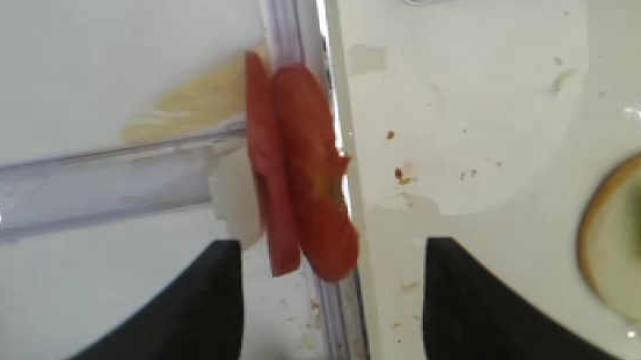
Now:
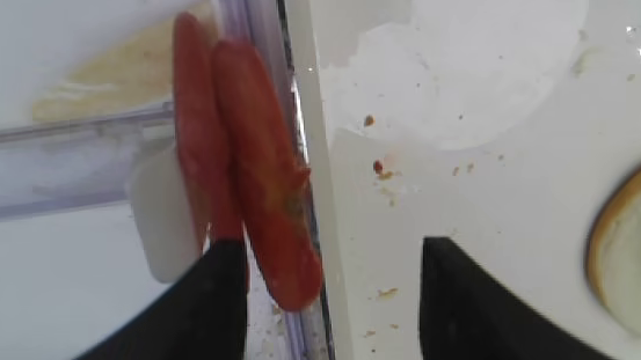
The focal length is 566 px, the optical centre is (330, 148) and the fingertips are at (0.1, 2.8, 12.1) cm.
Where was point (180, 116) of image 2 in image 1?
[251, 124]
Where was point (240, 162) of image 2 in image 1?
[292, 163]
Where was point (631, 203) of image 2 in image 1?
[610, 197]
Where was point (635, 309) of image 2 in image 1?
[623, 294]
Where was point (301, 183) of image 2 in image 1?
[344, 168]
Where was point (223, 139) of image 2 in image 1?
[280, 145]
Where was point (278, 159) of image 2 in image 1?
[326, 153]
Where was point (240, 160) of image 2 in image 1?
[292, 161]
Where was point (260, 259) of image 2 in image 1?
[305, 244]
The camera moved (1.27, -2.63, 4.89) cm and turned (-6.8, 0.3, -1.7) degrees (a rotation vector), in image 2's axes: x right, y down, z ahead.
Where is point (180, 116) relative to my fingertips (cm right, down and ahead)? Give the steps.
In image 1: (251, 124)
Lens distortion: small
Corrected for the turn = (251, 124) rotated by (6.8, -0.3, 1.7) degrees = (249, 54)
Shift in x = 249 - 180 = 69 px
Pixels from centre = 249 - 330 = -81 px
Depth = (focal length · move right - pixels from centre · move ahead) / shift = (566 · 1.27 - (-81) · 4.89) / 69 = (718.82 - (-396.09)) / 69 = 1114.91 / 69 = 16.2 cm
Right of the camera = (x - centre x) · depth / focal length = (180 - 330) · 16.2 / 566 = -4.3 cm
Down from the camera = (y - centre y) · depth / focal length = (116 - 148) · 16.2 / 566 = -0.9 cm
Offset = (right, down, depth) - fingertips = (-4.3, -0.9, 16.2) - (0.1, 2.8, 12.1) = (-4.4, -3.7, 4.1) cm
Between the fingers? no
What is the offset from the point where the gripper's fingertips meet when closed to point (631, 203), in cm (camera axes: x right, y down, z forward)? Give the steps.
In image 1: (610, 197)
Lens distortion: small
Corrected for the turn = (610, 197) rotated by (6.8, -0.3, 1.7) degrees = (605, 138)
Shift in y = 138 - 203 = -65 px
Pixels from centre = 138 - 148 = -10 px
Depth = (focal length · move down - pixels from centre · move ahead) / shift = (566 · (-2.63) - (-10) · 4.89) / (-65) = (-1488.58 - (-48.9)) / (-65) = -1439.68 / (-65) = 22.1 cm
Right of the camera ≈ 11.5 cm
Down from the camera ≈ 2.1 cm
Offset = (right, down, depth) - fingertips = (11.5, 2.1, 22.1) - (0.1, 2.8, 12.1) = (11.4, -0.7, 10.0) cm
Between the fingers? no
